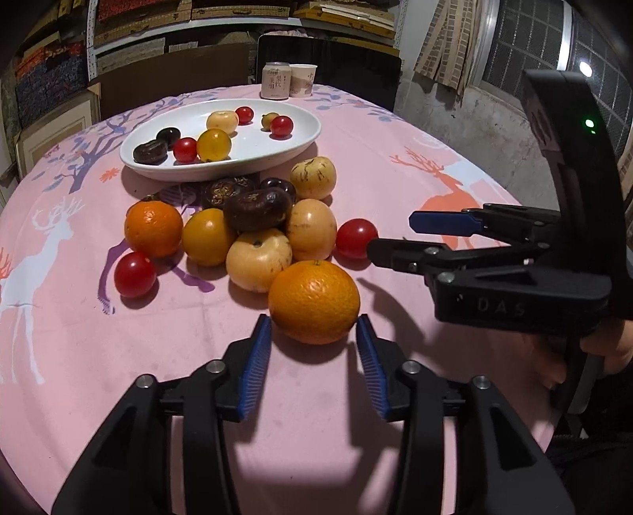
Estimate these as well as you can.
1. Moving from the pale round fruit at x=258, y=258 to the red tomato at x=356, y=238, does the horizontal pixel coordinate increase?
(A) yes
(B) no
A
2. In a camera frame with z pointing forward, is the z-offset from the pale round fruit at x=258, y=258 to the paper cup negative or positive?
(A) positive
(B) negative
A
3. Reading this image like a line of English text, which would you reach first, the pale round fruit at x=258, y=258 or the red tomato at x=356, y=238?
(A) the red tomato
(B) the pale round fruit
B
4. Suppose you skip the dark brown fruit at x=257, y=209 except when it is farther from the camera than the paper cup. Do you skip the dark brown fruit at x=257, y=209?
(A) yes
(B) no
A
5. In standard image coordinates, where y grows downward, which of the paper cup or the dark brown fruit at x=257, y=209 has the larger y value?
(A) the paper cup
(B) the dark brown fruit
B
